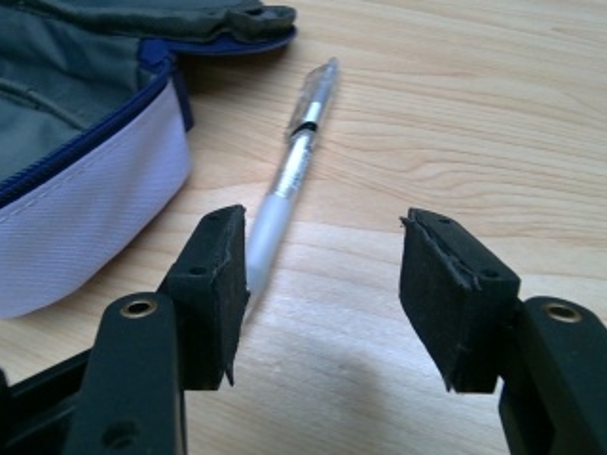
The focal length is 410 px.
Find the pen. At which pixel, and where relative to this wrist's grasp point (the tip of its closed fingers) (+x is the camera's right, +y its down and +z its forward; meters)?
(293, 179), offset (-0.010, -0.026, 0.051)

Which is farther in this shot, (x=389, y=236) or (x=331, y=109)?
(x=331, y=109)

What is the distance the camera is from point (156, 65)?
0.158 meters

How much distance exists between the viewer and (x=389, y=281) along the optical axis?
0.145 metres

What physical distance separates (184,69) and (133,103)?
9.3cm

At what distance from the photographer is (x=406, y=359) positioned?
0.129 m

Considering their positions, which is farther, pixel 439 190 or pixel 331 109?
pixel 331 109

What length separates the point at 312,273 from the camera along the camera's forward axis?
0.146 metres

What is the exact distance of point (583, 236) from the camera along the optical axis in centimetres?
15.8

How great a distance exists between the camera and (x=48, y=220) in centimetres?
10.8

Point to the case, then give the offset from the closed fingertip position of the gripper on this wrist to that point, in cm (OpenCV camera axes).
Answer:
(33, 143), offset (-11.7, -4.1, 5.3)

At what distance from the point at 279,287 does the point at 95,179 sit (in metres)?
0.067

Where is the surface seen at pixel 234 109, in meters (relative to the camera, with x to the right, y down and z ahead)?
(-0.033, -0.056, 0.194)

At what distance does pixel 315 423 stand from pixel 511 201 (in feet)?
0.375

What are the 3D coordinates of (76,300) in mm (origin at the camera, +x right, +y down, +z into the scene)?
(-77, 25, 137)

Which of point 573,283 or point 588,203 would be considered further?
point 588,203

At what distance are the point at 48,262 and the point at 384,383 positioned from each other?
4.07 inches

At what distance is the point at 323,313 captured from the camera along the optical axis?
13.7cm

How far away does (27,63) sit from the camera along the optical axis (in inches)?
7.29
